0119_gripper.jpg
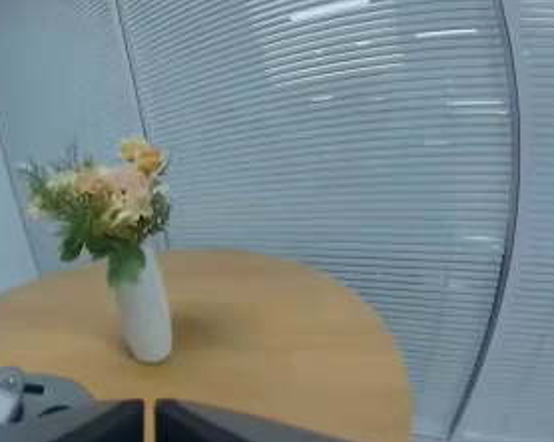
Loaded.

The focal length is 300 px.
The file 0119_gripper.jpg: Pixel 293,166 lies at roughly 35 inches from the camera.
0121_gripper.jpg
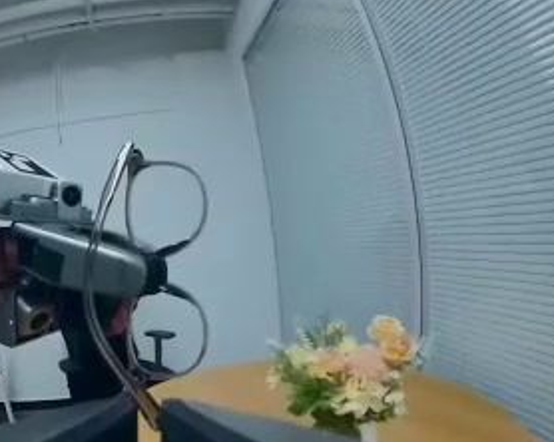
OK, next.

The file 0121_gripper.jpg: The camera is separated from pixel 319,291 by 62 inches.
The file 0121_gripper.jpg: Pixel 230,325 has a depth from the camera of 78 inches.
